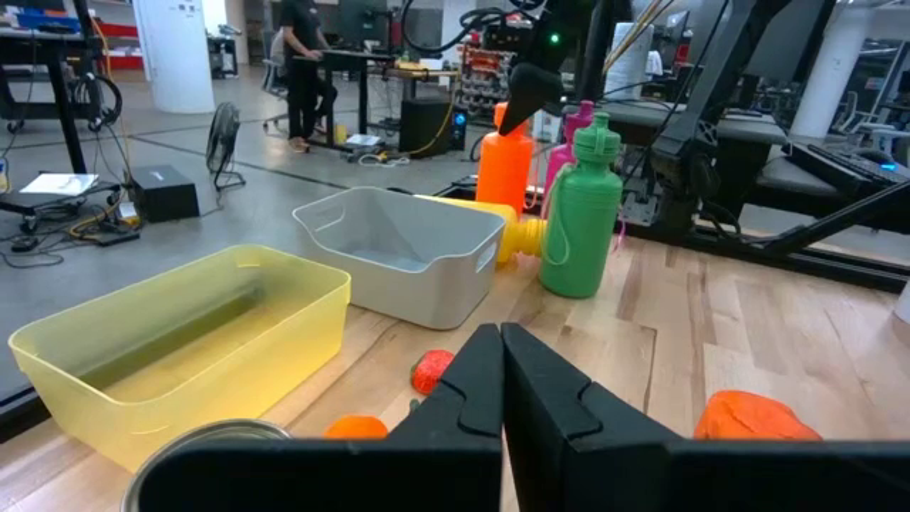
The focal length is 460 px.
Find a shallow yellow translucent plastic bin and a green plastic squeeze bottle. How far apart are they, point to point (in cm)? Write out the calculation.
Shallow yellow translucent plastic bin: pixel (178, 354), depth ≈ 36.2 cm
Green plastic squeeze bottle: pixel (586, 198), depth ≈ 46.8 cm
Gap across the image ≈ 37.8 cm
Depth gap = 46.8 - 36.2 = 10.6 cm
Total distance = sqrt(gap across the image^2 + depth gap^2) = sqrt(37.8^2 + 10.6^2) = 39.3 cm
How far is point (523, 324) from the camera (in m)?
0.46
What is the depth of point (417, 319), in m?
0.43
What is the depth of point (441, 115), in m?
4.85
